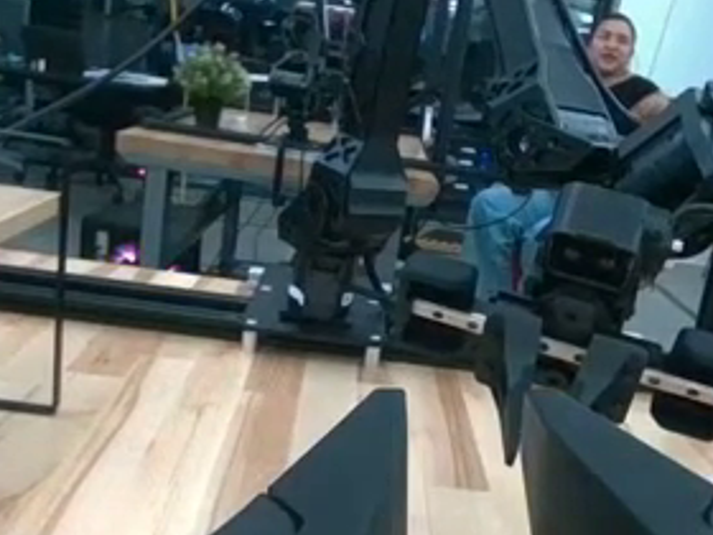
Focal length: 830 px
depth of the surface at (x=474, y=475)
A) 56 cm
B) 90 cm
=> A
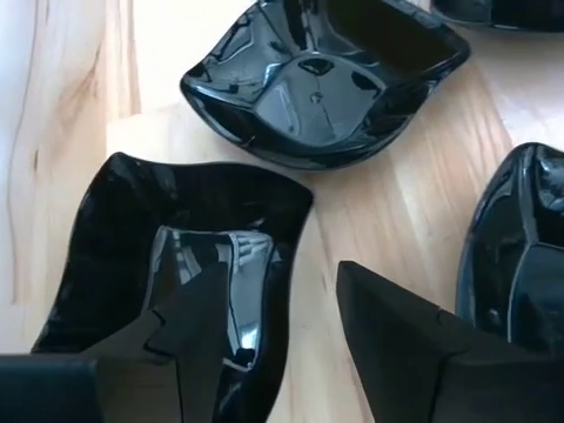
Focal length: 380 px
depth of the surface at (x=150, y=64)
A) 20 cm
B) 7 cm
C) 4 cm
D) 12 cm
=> A
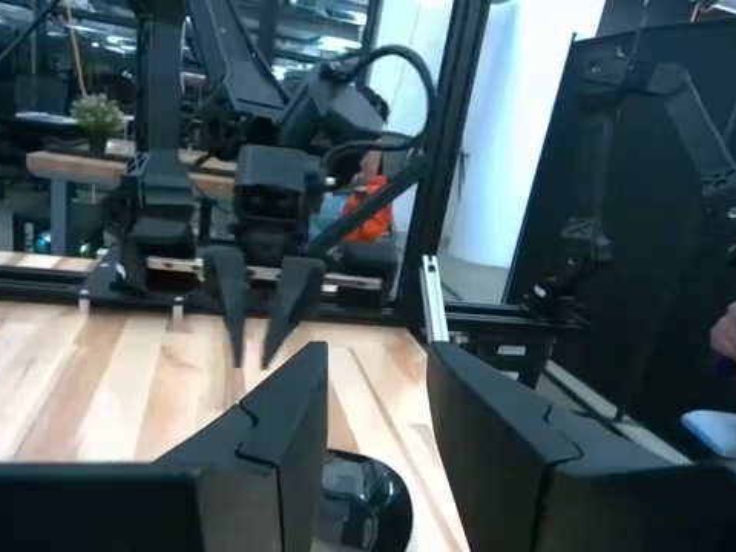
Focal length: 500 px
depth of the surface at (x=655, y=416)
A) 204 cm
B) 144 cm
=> A
